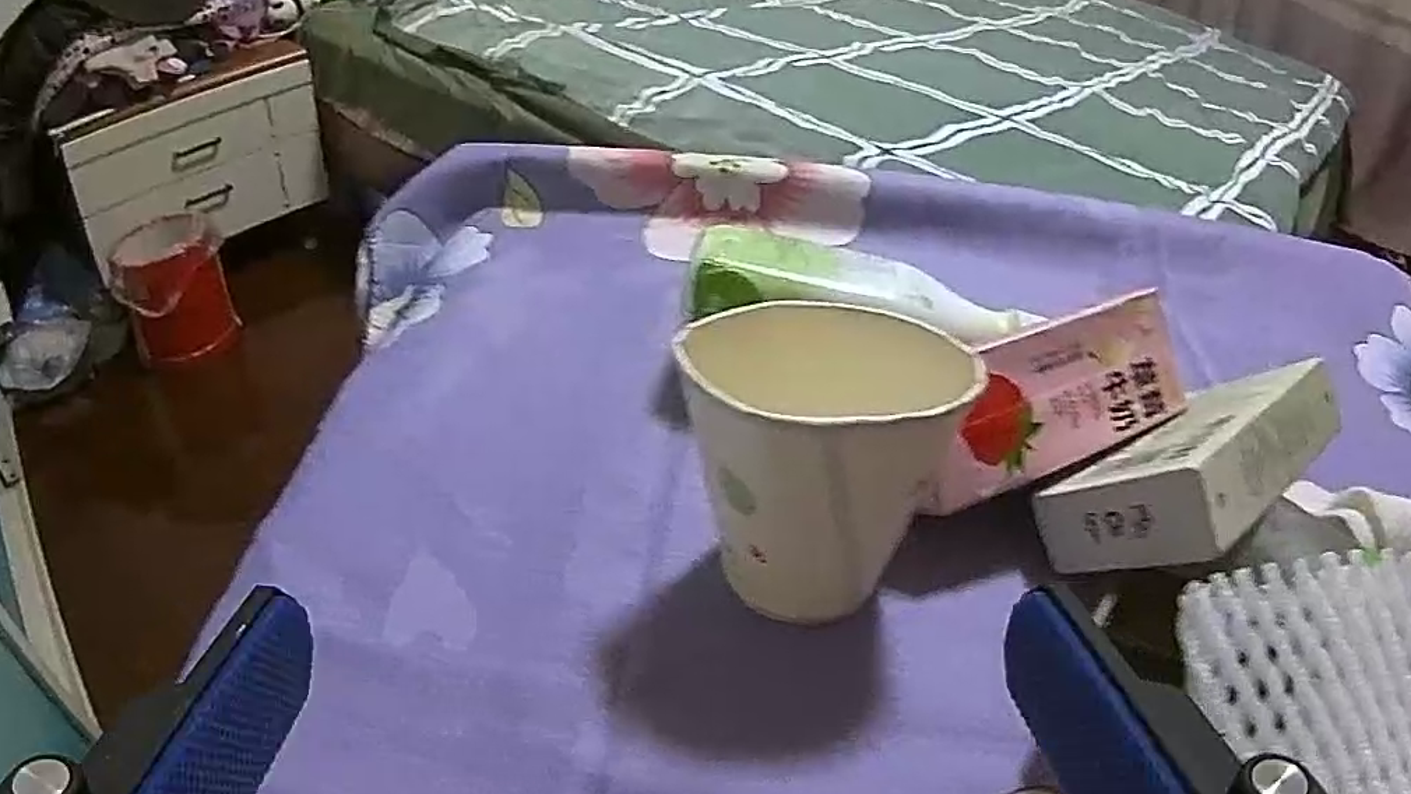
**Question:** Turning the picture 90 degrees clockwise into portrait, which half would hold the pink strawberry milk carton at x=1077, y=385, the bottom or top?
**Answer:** bottom

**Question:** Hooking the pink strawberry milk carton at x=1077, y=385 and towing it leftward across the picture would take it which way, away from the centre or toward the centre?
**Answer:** toward the centre

